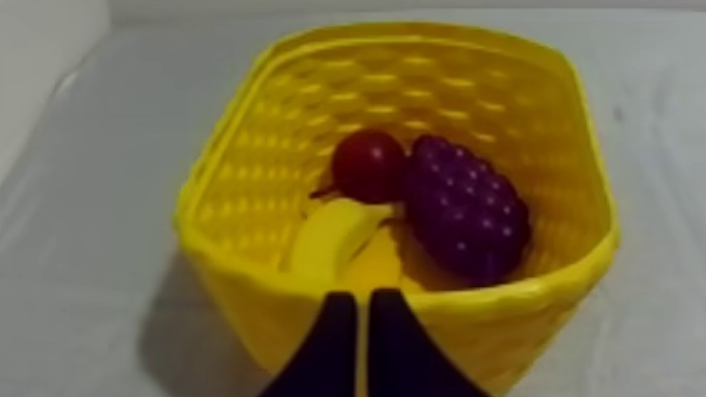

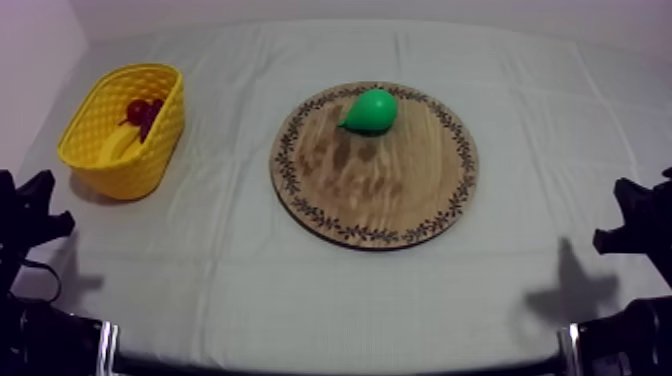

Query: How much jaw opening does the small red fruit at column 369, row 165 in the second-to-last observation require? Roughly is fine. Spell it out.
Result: four centimetres
